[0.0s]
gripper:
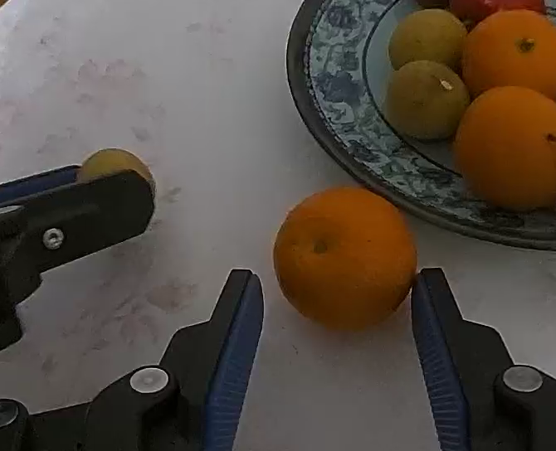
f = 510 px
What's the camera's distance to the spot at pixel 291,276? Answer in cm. 11.9 cm
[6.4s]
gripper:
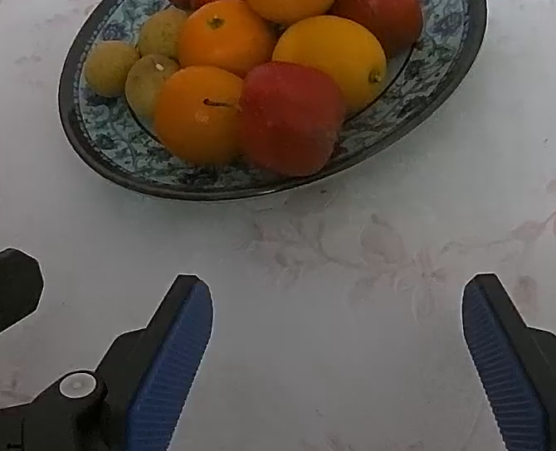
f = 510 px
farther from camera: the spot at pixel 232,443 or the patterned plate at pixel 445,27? the patterned plate at pixel 445,27
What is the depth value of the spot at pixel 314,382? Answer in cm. 13.4 cm
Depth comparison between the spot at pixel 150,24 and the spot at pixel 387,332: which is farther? the spot at pixel 150,24
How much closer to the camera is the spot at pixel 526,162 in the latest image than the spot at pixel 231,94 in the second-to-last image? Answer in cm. 4.9 cm
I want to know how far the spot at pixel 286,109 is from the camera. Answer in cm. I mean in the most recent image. 12.6 cm
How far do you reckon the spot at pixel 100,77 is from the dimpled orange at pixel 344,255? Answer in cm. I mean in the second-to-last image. 16.8 cm
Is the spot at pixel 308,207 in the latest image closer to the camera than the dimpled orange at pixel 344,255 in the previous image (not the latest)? nope
